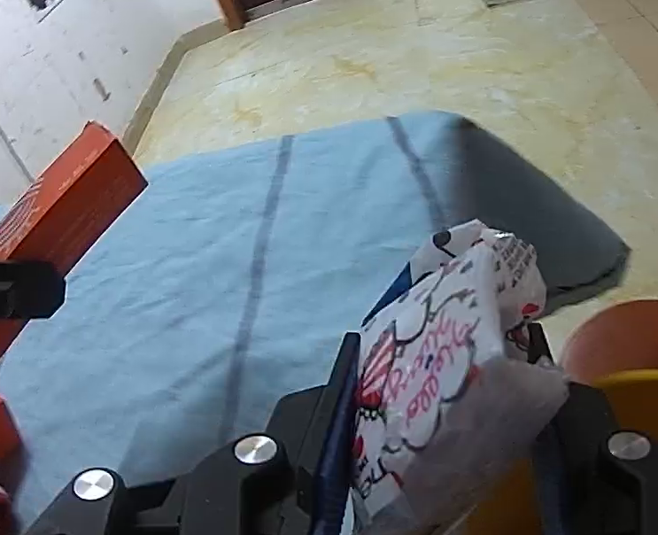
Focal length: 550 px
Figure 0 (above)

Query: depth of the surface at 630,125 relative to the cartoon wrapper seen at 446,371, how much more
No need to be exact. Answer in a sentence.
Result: I'd say 1117 millimeters.
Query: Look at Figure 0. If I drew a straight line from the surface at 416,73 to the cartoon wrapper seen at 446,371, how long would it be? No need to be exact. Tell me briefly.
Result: Estimated: 1738 millimeters.
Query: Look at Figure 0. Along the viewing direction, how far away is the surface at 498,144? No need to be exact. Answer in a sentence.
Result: It's 269 millimeters away.
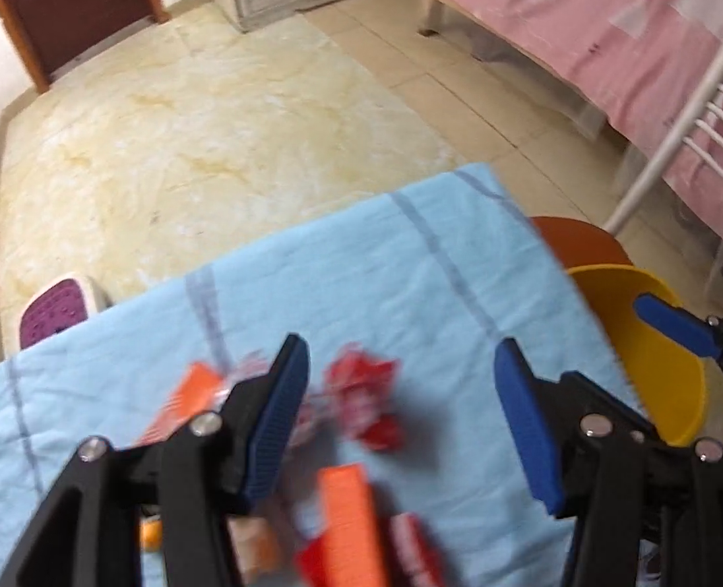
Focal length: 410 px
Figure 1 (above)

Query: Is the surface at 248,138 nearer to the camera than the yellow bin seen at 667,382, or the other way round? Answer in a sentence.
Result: It looks like the yellow bin seen at 667,382 is nearer.
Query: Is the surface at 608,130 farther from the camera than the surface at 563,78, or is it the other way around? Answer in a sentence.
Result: The surface at 608,130 is the farther one.
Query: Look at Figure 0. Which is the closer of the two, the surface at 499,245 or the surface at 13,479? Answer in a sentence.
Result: The surface at 499,245 is nearer.
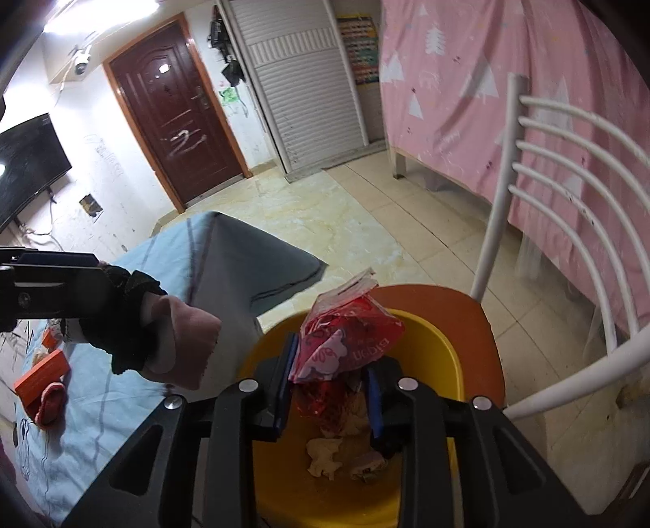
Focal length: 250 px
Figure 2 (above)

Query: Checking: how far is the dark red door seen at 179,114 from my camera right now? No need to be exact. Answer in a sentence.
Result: It's about 1696 millimeters away.
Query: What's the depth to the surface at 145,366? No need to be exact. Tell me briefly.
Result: Looks like 68 millimeters.
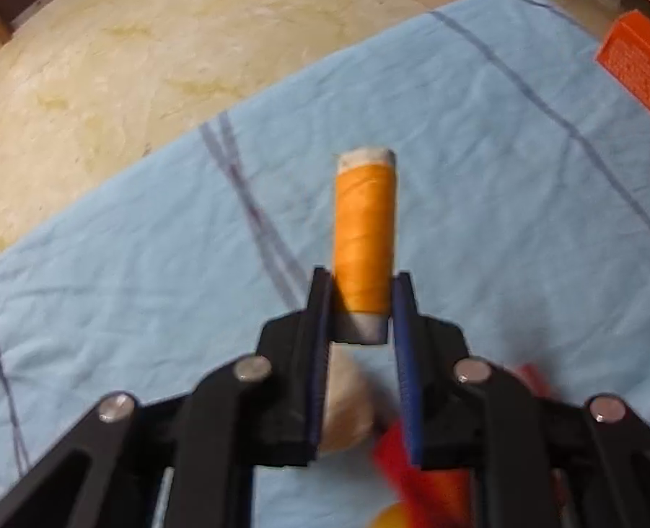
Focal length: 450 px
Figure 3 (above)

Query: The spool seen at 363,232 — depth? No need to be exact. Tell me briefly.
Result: Maybe 119 millimeters.
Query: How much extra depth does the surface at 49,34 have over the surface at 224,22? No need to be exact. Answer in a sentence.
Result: My estimate is 255 millimeters.
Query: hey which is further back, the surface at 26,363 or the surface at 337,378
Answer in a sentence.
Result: The surface at 26,363 sits farther back.
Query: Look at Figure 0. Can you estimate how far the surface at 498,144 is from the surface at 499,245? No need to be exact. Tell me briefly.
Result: roughly 199 millimeters
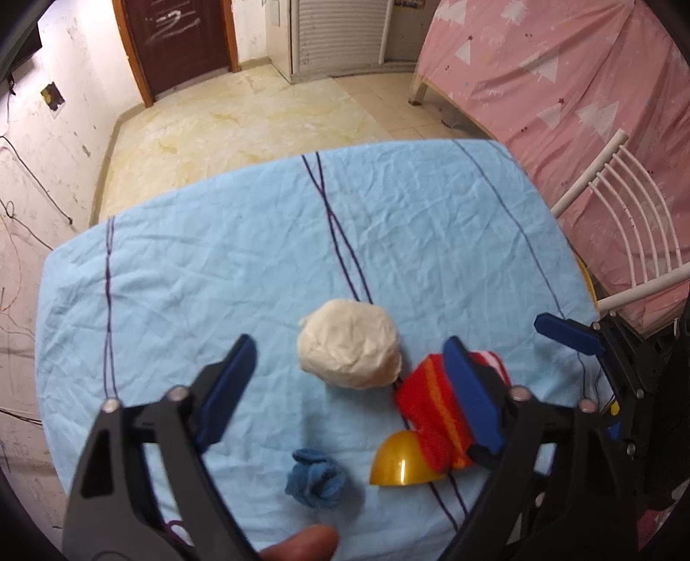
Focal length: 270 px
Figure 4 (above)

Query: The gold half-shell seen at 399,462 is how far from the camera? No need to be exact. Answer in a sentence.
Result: It's roughly 107 millimeters from the lens.
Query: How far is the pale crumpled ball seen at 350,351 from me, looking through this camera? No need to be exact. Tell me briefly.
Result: Depth: 120 millimeters.
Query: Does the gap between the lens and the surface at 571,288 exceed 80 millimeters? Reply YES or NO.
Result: YES
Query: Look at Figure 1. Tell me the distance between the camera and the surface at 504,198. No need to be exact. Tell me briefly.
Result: Maybe 297 millimeters.
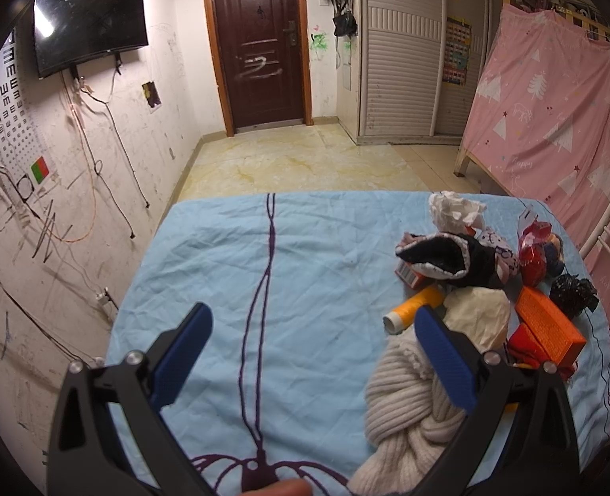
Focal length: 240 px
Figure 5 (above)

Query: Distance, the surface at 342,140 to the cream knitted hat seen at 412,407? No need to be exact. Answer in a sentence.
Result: My estimate is 2215 millimeters.
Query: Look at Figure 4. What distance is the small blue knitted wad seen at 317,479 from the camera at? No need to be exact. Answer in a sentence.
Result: Its depth is about 100 millimeters.
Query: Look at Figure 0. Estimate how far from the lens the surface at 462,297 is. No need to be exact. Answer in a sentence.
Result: The depth is 84 millimeters.
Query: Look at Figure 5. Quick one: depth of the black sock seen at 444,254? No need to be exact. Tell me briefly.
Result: 148 millimeters, roughly.
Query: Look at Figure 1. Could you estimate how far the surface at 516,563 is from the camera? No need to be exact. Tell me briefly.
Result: Looks like 195 millimeters.
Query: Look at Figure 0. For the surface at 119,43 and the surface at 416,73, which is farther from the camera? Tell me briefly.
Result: The surface at 119,43, I'd say.
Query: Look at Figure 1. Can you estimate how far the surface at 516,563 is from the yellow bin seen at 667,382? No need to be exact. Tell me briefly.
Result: Looks like 341 millimeters.
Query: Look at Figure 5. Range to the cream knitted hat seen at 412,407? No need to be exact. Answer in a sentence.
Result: It's about 93 millimeters away.
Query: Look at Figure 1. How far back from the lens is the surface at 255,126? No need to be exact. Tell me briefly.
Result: Somewhere near 1355 millimeters.
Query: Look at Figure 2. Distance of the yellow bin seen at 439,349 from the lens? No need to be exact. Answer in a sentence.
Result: The depth is 215 millimeters.
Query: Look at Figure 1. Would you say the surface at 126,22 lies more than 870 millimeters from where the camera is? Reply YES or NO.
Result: YES
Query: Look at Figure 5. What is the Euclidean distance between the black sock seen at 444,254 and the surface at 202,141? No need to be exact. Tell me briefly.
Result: Approximately 2601 millimeters.
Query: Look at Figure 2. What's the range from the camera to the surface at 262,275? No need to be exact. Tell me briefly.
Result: 352 millimeters.
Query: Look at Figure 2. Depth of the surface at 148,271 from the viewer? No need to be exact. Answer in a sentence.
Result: It's 208 millimeters away.
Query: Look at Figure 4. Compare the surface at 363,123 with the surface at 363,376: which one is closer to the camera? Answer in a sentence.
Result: I'd say the surface at 363,376.
